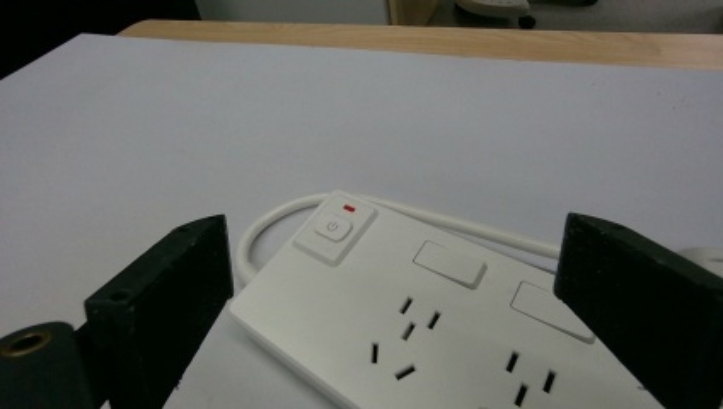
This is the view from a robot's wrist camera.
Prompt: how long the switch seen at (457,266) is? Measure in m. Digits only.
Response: 0.029

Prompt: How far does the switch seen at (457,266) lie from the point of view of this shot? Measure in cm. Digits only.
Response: 15.9

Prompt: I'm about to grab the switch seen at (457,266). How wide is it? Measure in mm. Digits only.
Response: 12

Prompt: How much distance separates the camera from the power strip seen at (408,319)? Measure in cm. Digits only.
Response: 14.9

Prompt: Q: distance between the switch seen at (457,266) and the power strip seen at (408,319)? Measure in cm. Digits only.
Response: 3.1

